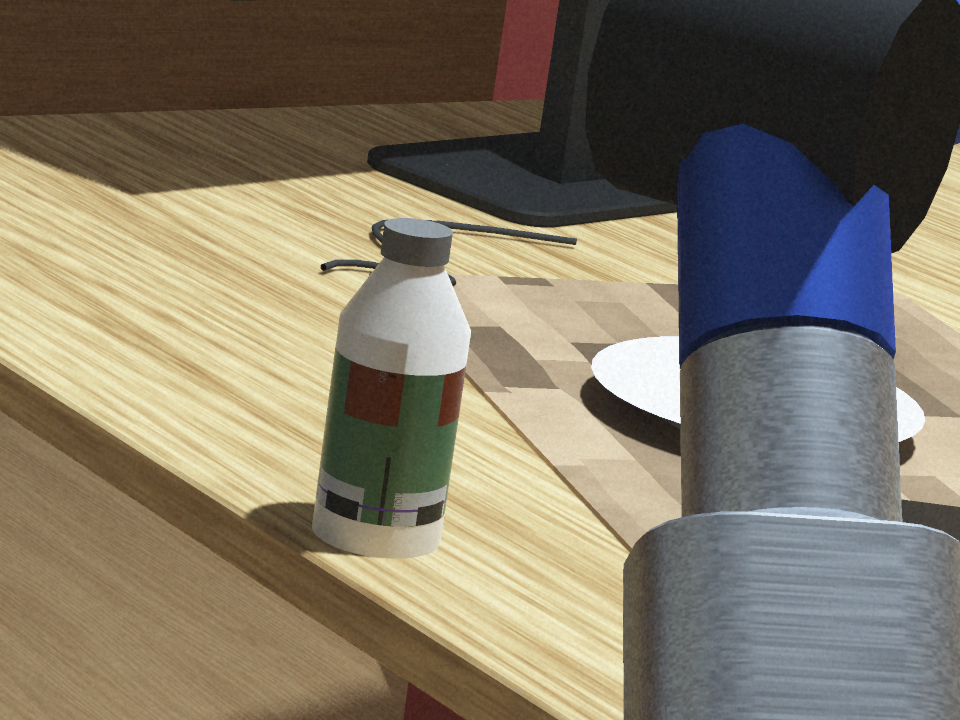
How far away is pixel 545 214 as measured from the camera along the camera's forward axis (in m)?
1.871

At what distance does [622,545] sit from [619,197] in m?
0.628

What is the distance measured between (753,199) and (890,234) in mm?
37

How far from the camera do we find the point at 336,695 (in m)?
3.399

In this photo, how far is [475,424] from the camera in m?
1.477

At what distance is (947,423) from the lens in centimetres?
158.3

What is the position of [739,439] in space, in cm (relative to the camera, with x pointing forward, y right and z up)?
(64.2, 5.7, -1.7)

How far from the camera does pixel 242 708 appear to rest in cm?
332.9

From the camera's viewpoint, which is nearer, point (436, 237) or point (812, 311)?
point (812, 311)

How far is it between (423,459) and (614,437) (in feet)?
0.740

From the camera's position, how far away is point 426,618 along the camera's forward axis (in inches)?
48.22

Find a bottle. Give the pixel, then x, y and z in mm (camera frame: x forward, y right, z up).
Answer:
(394, 401), at (1262, -37, -18)

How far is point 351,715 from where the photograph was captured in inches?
131.98

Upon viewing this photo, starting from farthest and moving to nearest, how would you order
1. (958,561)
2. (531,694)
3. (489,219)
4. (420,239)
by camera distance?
(489,219)
(420,239)
(531,694)
(958,561)

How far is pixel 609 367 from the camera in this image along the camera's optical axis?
1.544m

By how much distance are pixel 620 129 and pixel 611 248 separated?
45.63 inches

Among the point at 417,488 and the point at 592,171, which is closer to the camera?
the point at 417,488

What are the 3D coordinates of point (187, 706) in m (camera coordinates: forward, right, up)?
(3.313, -0.330, -0.391)
